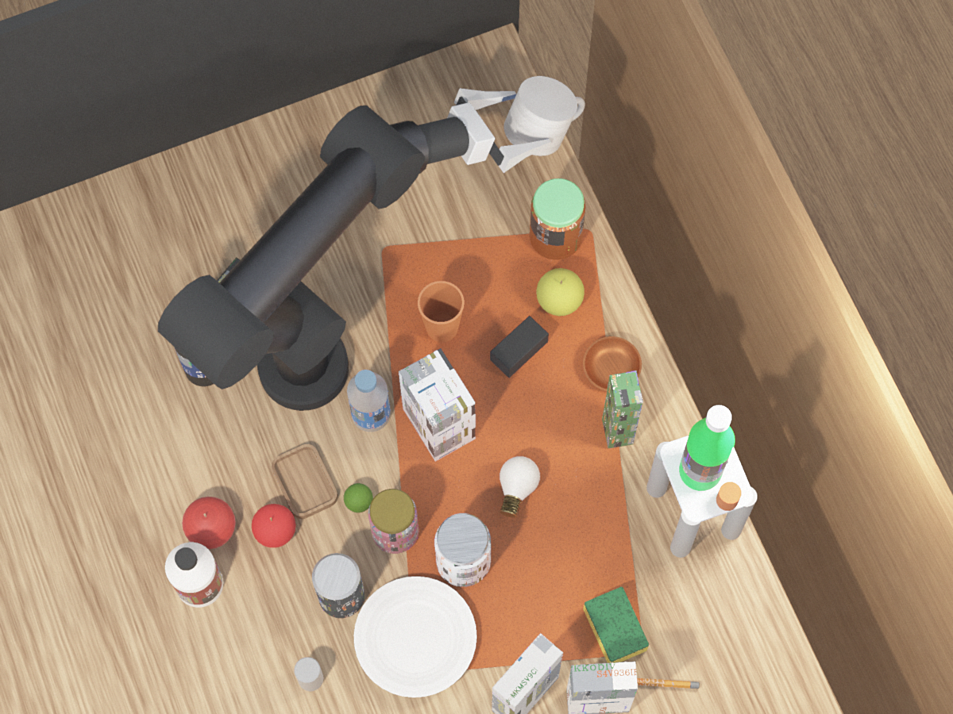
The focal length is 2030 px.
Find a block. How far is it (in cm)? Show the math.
Pixel: (518, 347)
Edge pixels: (497, 367), (541, 326)
Size in the image = sqrt((541 - 497)**2 + (367 - 326)**2) = 60 px
Actual size ~ 9.0 cm
Depth = focal length * actual size / size in the image = 2030 * 9.0 / 60 = 304.5 cm
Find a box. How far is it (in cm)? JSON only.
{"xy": [437, 404], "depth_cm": 282.0}
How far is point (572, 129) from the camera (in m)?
4.139
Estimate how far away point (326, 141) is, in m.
2.864
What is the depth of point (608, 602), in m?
2.855
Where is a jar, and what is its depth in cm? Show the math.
Pixel: (557, 219)
Edge pixels: (530, 216), (584, 221)
Size in the image = sqrt((584 - 530)**2 + (221 - 216)**2) = 54 px
Actual size ~ 7.9 cm
Depth = focal length * actual size / size in the image = 2030 * 7.9 / 54 = 297.0 cm
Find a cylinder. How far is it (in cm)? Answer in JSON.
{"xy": [728, 496], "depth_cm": 272.6}
